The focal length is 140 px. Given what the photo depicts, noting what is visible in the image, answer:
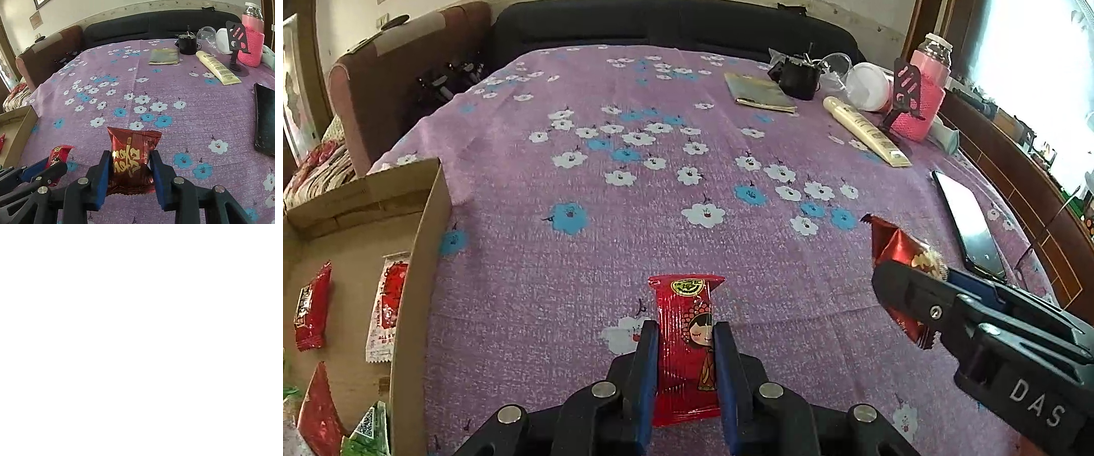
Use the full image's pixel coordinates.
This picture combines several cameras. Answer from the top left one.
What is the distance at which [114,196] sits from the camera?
131 mm

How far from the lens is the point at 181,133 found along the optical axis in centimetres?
18.0

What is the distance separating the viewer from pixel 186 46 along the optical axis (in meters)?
0.36

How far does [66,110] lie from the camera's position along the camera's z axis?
269 mm

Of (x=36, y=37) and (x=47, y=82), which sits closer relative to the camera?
(x=47, y=82)

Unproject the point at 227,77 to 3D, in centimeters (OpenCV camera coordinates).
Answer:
(19.0, -7.5, 23.7)

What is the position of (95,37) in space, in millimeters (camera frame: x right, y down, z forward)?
(-468, -874, 1379)

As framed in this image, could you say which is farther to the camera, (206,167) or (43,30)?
(43,30)

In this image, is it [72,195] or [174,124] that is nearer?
[72,195]

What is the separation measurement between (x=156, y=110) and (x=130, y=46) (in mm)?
400

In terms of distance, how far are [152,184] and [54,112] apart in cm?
27.1

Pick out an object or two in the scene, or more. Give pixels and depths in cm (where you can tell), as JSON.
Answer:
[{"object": "red bar", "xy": [59, 153], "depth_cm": 15.3}, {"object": "black cup", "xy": [187, 43], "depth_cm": 35.3}, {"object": "pink bottle", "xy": [252, 42]}, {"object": "dark phone stand", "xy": [237, 51], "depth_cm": 25.3}, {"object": "black phone", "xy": [271, 121]}, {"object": "purple flowered cloth", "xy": [154, 91], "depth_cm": 25.4}]

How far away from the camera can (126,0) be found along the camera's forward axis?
1.21 m

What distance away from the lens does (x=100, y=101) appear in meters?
0.27

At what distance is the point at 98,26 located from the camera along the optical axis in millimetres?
1339

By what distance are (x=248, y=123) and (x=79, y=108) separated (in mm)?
310

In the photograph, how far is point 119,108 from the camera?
241 mm

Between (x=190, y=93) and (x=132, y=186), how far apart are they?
193mm
